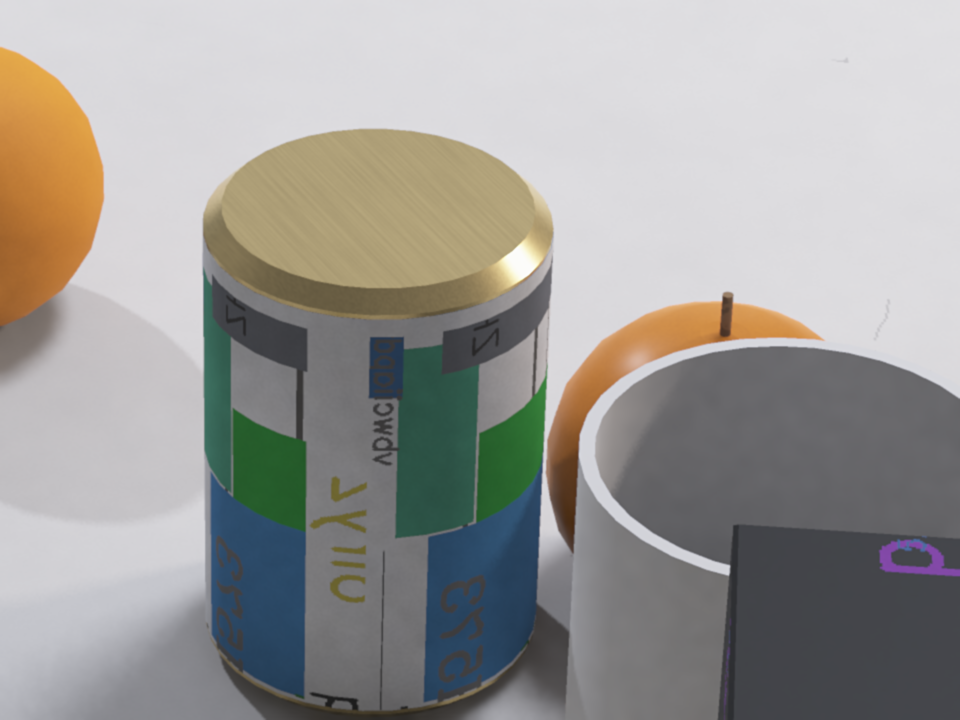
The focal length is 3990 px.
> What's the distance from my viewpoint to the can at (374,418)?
32.4 inches
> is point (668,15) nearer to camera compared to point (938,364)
no
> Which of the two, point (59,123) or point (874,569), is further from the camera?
point (59,123)
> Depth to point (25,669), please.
34.6 inches
